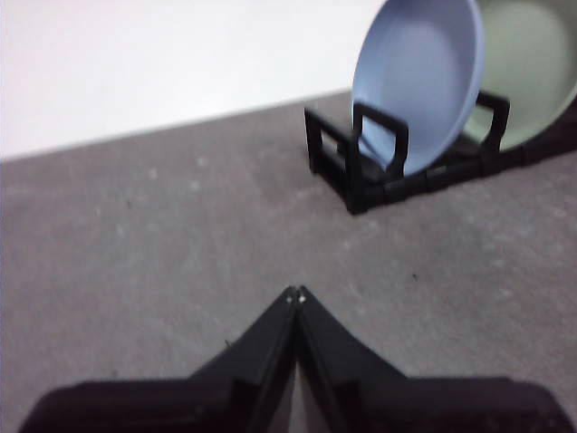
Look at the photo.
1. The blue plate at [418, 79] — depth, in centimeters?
42.4 cm
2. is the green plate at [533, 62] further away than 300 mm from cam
Yes
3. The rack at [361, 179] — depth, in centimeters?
38.5 cm
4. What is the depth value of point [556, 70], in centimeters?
40.3 cm
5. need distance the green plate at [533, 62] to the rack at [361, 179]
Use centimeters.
22.8 cm
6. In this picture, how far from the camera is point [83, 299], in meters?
0.339 m
